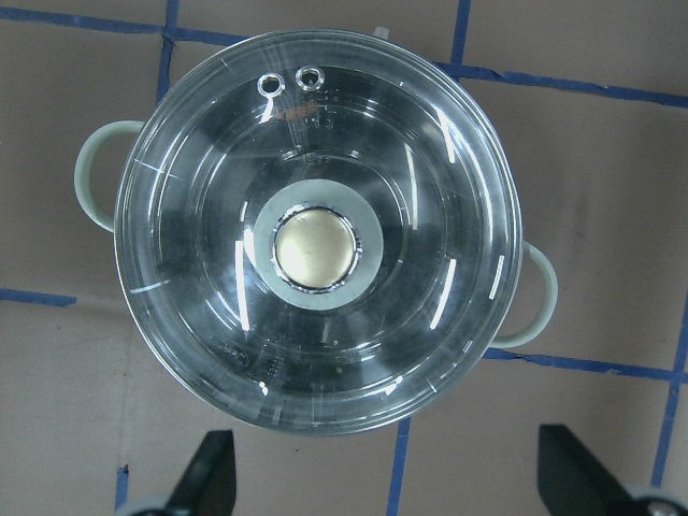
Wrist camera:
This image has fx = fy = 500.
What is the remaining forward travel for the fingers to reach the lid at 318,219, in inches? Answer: 3.4 in
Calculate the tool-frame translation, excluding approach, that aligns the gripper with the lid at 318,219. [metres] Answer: left: 0.025 m, up: 0.067 m
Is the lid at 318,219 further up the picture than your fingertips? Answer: yes
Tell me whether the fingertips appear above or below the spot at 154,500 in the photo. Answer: above
